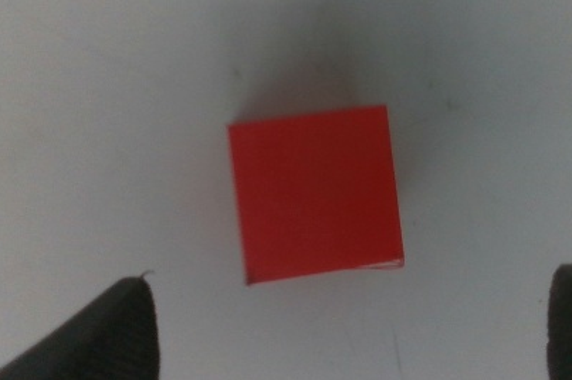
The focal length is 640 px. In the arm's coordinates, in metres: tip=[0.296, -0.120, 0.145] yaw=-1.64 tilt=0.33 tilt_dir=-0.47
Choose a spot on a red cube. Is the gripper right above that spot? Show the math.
Red cube: pixel (315, 194)
Where the gripper would land: (317, 231)
Error right in the picture ≈ 0.000 m
Error up in the picture ≈ 0.011 m
Picture right, in the arm's axes = (cos(yaw), sin(yaw)) = (cos(-1.64), sin(-1.64)) = (-0.069, -0.998)
Picture up, in the arm's axes = (-sin(yaw), cos(yaw)) = (0.998, -0.069)
Move = error right * picture right + error up * picture up = 0.000 * (-0.069, -0.998) + 0.011 * (0.998, -0.069) = (0.011, -0.001) m
New position = tip + move = (0.296, -0.120) + (0.011, -0.001) = (0.307, -0.121) m
Distance to move = sqrt(0.011^2 + (-0.001)^2) = 0.011 m
Lined up (within 0.02 m)? 0.011 < 0.02, so yes
